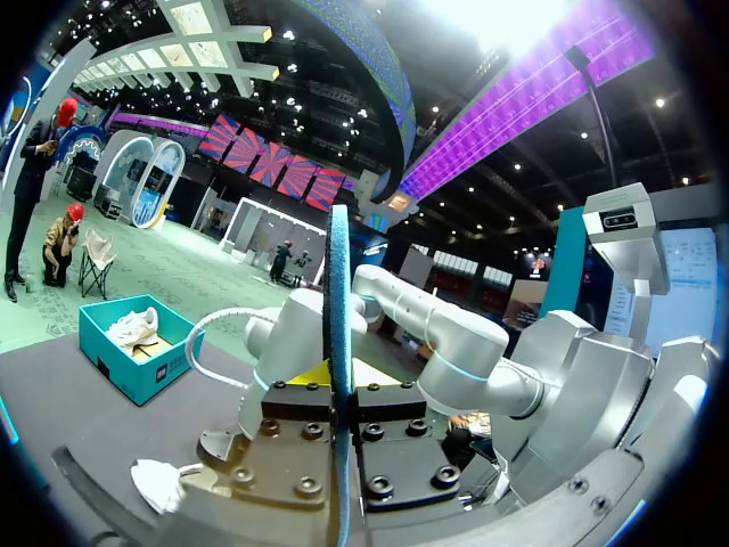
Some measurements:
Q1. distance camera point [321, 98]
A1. ~4.74 m.

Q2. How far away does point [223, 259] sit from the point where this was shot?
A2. ~6.20 m.

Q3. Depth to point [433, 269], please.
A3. ~6.94 m.

